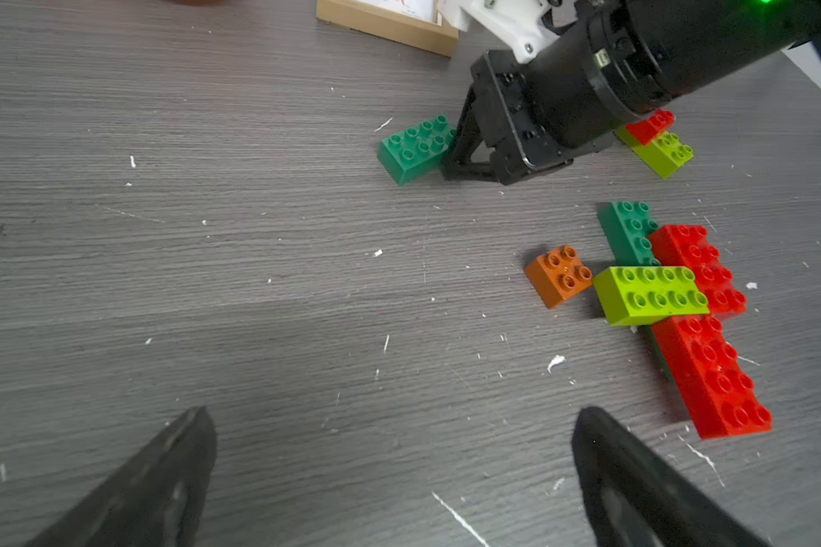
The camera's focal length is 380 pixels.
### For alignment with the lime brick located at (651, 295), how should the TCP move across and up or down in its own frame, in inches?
right: 6.7in, down: 2.4in

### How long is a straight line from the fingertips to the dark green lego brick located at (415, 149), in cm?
22.2cm

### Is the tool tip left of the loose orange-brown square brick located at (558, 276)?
yes

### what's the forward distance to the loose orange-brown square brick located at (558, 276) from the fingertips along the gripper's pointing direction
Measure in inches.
6.0in

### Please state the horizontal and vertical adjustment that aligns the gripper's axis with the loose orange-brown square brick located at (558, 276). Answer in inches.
right: 4.7in, down: 2.4in

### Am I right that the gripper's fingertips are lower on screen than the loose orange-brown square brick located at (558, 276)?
yes

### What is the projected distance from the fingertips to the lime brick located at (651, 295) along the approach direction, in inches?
5.2in

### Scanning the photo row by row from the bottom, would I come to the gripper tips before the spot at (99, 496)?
no

